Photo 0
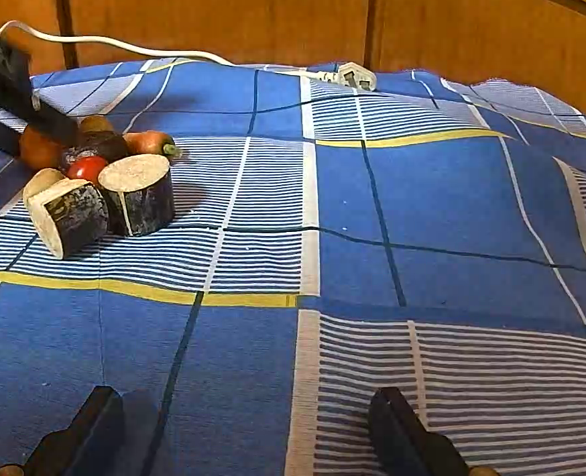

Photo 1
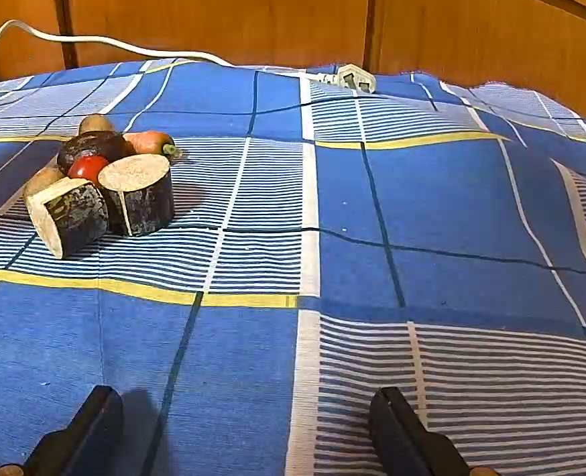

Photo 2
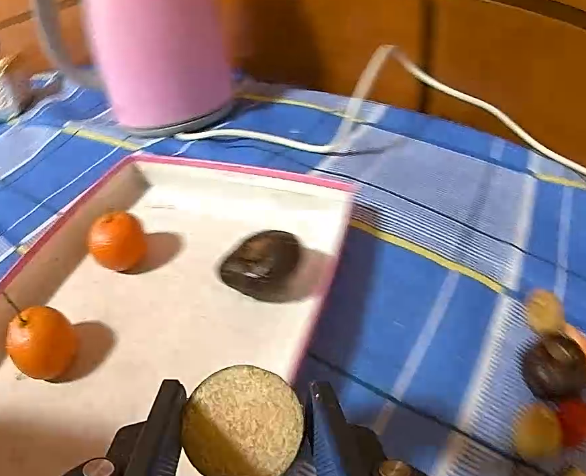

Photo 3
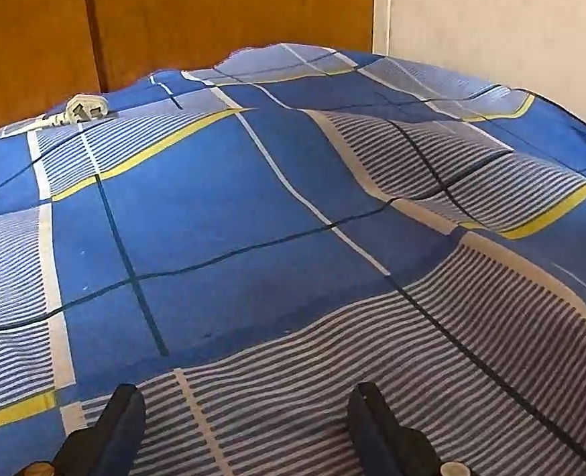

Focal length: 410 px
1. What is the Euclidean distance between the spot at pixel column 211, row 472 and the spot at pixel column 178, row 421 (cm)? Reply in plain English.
The distance from the spot at pixel column 211, row 472 to the spot at pixel column 178, row 421 is 2.1 cm.
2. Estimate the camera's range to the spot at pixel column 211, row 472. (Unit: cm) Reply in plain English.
From where the picture was taken, the spot at pixel column 211, row 472 is about 9.7 cm away.
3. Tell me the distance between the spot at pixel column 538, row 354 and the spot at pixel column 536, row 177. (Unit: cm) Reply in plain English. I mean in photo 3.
The real-world distance between the spot at pixel column 538, row 354 and the spot at pixel column 536, row 177 is approximately 13.4 cm.
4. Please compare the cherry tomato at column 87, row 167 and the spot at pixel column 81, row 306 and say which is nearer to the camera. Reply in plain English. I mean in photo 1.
For the cherry tomato at column 87, row 167 versus the spot at pixel column 81, row 306, closer to the camera is the spot at pixel column 81, row 306.
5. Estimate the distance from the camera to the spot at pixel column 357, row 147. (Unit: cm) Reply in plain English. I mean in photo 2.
The spot at pixel column 357, row 147 is at a depth of 37.4 cm.
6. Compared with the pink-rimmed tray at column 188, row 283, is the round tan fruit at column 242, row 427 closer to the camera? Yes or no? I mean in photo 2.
yes
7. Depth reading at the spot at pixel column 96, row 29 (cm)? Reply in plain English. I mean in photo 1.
The distance between the lens and the spot at pixel column 96, row 29 is 43.5 cm.
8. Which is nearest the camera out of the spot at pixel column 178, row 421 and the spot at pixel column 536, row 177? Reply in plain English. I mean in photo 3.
Measured from the camera, the closer of the spot at pixel column 178, row 421 and the spot at pixel column 536, row 177 is the spot at pixel column 178, row 421.
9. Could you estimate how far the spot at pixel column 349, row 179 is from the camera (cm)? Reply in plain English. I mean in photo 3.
The depth of the spot at pixel column 349, row 179 is 23.1 cm.
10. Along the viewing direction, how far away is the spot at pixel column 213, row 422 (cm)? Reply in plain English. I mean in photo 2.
The spot at pixel column 213, row 422 appears at a camera distance of 10.1 cm.
